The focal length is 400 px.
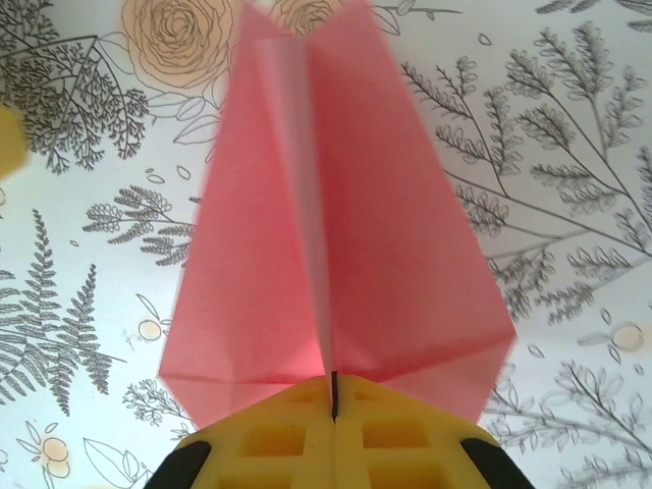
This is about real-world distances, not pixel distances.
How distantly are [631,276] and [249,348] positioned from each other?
125 millimetres

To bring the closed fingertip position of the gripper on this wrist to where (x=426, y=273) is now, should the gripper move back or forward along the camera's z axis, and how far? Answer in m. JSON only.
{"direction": "forward", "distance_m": 0.034}

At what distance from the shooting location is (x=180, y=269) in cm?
13.8

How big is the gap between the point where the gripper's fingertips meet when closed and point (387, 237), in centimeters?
5.3

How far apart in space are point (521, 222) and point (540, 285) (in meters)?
0.021

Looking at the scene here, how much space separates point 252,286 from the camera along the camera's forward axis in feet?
0.438

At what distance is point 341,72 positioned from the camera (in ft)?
0.399

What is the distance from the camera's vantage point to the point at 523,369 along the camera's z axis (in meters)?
0.130

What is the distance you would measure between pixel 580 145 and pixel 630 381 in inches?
3.06

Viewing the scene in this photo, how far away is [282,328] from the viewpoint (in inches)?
5.29

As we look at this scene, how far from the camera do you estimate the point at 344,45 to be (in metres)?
0.121

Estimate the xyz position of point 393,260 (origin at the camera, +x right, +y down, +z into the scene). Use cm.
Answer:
(2.1, 0.5, 12.7)

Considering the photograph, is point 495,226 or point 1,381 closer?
point 495,226

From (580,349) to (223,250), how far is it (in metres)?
0.121

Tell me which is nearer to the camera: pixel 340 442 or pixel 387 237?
pixel 340 442

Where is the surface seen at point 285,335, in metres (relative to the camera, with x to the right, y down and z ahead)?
(-0.015, 0.031, 0.134)

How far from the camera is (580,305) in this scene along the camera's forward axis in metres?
0.125

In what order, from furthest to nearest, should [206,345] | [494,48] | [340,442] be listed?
1. [206,345]
2. [494,48]
3. [340,442]

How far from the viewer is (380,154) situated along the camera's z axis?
0.405 feet

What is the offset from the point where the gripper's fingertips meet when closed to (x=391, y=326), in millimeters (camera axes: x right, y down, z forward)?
(19, -9, 36)

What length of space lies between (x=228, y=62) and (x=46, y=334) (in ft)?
0.394

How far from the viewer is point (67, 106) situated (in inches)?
5.26

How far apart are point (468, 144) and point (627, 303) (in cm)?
7.1

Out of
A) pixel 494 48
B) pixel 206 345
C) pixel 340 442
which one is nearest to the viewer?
pixel 340 442

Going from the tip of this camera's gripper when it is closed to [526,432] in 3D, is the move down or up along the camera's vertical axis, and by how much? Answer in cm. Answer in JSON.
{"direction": "down", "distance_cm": 2.8}

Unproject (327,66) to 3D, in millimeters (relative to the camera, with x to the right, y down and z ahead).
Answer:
(0, -54, 122)

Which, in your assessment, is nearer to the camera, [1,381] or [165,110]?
[165,110]
